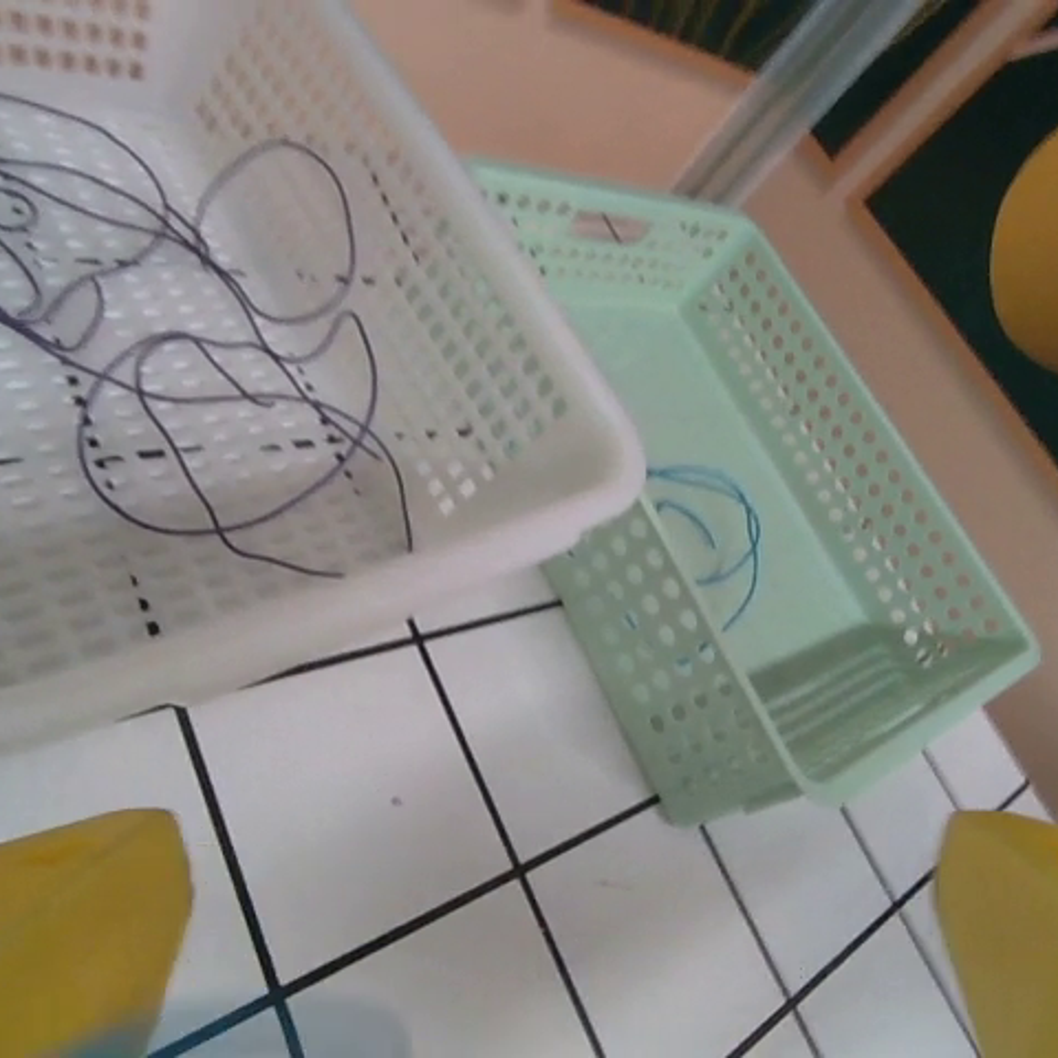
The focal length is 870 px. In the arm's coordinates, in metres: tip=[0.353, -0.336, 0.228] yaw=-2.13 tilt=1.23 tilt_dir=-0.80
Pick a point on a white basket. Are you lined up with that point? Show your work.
White basket: at (486, 375)
Going straight down, the gripper lands: below the image
Gap right in the image ≈ 0.055 m
Gap up in the image ≈ 0.247 m
Image right, in the arm's axes = (cos(yaw), sin(yaw)) = (cos(-2.13), sin(-2.13)) = (-0.531, -0.848)
Image up, in the arm's axes = (-sin(yaw), cos(yaw)) = (0.848, -0.531)
Move = gap right * image right + gap up * image up = 0.055 * (-0.531, -0.848) + 0.247 * (0.848, -0.531) = (0.180, -0.178) m
Target = tip + move = (0.353, -0.336) + (0.180, -0.178) = (0.533, -0.514) m
Length of the move = sqrt(0.180^2 + (-0.178)^2) = 0.253 m
Lined up (within 0.02 m)? 0.253 >= 0.02, so no
